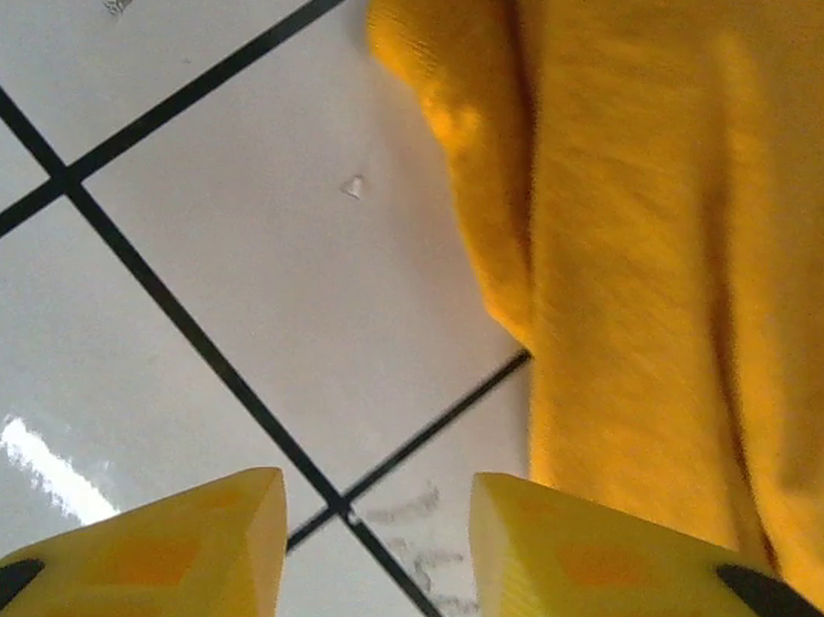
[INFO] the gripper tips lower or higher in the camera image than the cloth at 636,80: lower
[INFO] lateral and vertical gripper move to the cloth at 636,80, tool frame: 5 cm right and 5 cm up
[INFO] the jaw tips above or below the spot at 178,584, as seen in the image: above
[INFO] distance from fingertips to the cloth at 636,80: 9 cm
